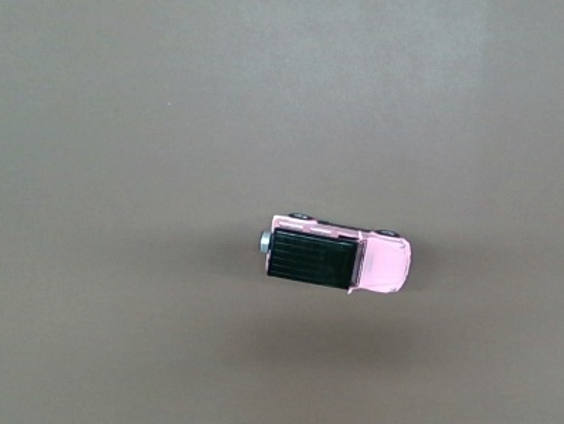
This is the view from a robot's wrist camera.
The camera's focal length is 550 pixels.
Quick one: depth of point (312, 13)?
19.1 inches

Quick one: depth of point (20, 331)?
21.8 inches

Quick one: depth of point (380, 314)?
20.2 inches

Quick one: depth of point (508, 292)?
19.5 inches

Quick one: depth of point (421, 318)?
20.0 inches

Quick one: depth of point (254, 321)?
20.8 inches

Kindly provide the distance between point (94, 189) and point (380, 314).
11.4 inches

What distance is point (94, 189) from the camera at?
20.8 inches

